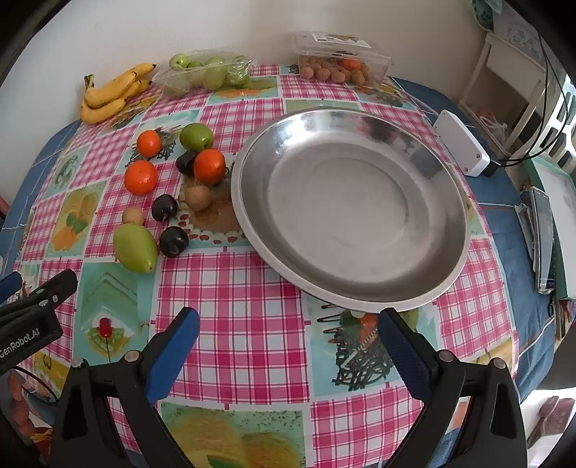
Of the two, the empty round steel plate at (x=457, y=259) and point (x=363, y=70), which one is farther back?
point (x=363, y=70)
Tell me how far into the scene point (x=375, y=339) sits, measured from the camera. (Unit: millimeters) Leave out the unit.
155
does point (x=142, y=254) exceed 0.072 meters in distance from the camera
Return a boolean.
True
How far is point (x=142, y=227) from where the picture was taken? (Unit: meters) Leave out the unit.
0.166
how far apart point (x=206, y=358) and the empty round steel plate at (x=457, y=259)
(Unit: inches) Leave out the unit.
8.8
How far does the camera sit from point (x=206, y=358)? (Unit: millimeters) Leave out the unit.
147
